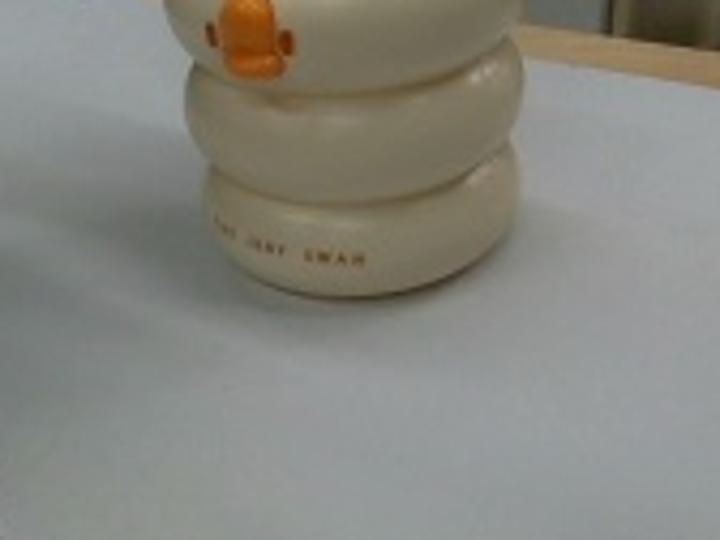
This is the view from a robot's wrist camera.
**Question:** How much distance separates the camera from the cup located at (345, 79) (centimetres)? Number only.
**Answer:** 24.5

**Question:** How much distance separates the camera from pixel (576, 280) (centimetres)? Number only.
**Answer:** 29.0

**Question:** Find the depth of pixel (117, 10). Report lengths in centimetres. Number only.
**Answer:** 55.7

**Question:** Please tell me the depth of pixel (203, 259) as seen from the camera. Report lengths in centimetres. Number only.
**Answer:** 31.5

**Question:** Compare the depth of pixel (297, 460) and pixel (499, 310). Which is farther?
**Answer:** pixel (499, 310)

